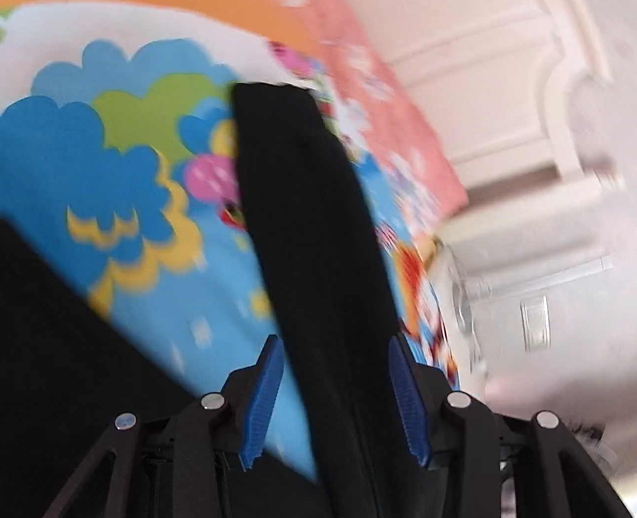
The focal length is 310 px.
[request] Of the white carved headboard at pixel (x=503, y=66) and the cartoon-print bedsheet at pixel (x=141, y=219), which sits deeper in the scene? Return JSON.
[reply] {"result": "white carved headboard"}
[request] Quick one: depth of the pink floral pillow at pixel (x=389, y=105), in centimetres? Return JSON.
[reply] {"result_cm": 57.7}
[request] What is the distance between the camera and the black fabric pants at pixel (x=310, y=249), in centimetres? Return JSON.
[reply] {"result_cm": 25.9}
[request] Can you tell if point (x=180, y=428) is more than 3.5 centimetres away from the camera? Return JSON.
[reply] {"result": true}
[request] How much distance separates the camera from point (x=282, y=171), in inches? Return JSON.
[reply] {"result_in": 10.3}
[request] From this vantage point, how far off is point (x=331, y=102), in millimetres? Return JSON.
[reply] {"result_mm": 425}
